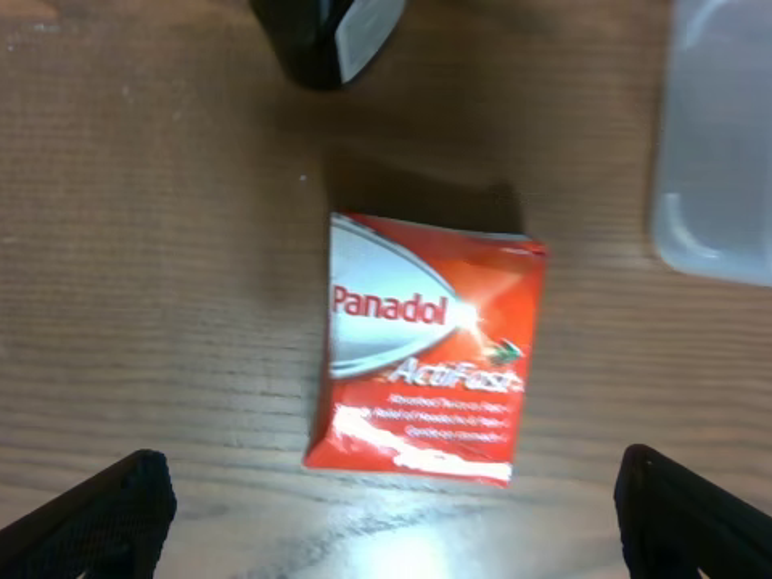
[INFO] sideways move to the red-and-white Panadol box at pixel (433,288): 17 millimetres right
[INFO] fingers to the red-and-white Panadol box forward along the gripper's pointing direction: 76 millimetres
